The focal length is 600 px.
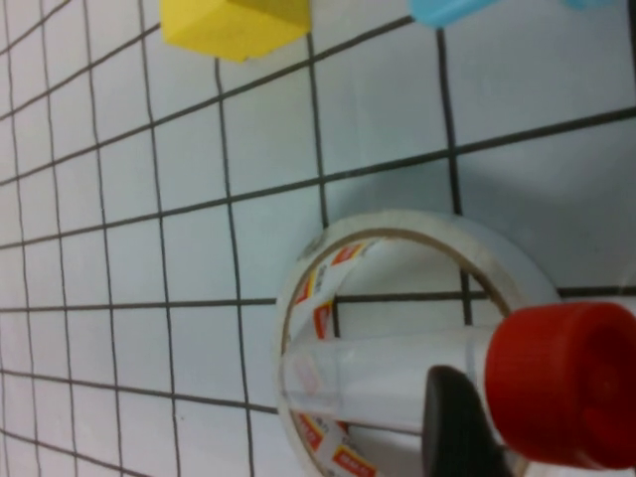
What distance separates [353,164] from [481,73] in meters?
0.055

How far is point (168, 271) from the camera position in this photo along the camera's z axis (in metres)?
0.298

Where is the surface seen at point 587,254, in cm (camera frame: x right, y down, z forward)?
(7.6, 0.3, 16.6)

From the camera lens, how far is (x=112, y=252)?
331 mm

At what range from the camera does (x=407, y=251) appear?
0.209 metres

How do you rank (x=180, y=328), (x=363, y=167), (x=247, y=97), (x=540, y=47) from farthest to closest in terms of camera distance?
(x=180, y=328) → (x=247, y=97) → (x=363, y=167) → (x=540, y=47)

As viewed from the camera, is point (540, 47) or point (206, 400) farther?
point (206, 400)

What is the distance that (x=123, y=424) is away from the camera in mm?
334

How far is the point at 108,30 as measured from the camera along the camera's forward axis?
32.3 cm

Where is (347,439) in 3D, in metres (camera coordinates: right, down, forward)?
(0.014, 0.073, 0.226)

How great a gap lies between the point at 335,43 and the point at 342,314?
102 mm

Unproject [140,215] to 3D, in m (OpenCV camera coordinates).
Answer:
(-0.087, -0.015, 0.311)

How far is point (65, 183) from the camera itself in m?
0.363

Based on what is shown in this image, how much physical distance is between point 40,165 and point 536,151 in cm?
31.9

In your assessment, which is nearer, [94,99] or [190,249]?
[190,249]

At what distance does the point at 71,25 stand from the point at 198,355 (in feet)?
0.683

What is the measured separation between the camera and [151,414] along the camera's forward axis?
31.5 centimetres

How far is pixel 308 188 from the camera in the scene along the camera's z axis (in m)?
0.235

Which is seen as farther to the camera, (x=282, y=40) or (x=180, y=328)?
(x=180, y=328)

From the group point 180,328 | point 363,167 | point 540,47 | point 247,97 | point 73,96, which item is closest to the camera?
point 540,47

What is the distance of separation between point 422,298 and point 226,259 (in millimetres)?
100

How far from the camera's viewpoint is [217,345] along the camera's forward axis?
27.8 centimetres

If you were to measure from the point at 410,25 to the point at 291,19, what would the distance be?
0.047 metres
